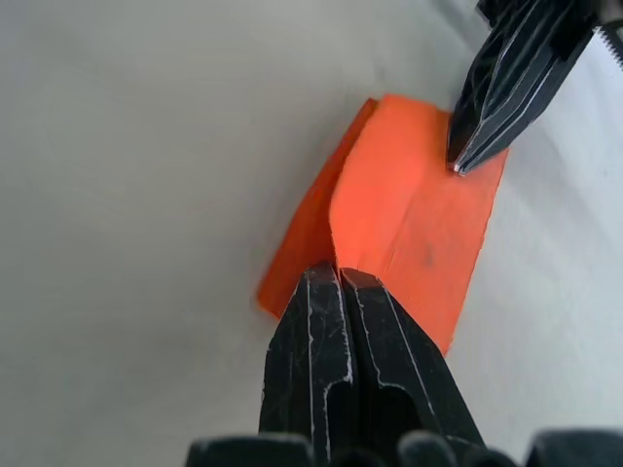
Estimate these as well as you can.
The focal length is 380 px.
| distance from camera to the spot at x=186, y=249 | 9.4 centimeters |
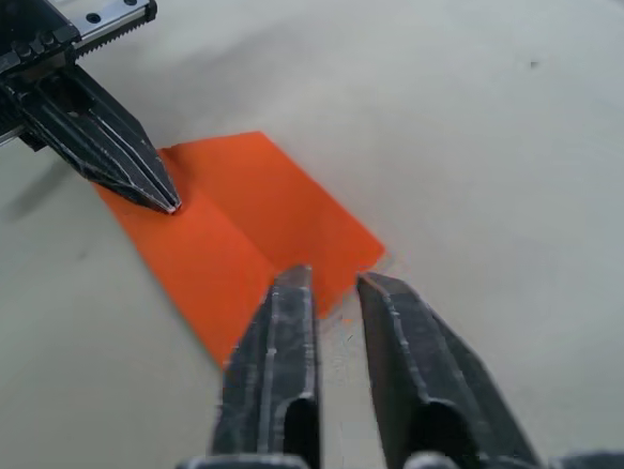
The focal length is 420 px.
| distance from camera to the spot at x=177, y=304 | 15.8 centimeters |
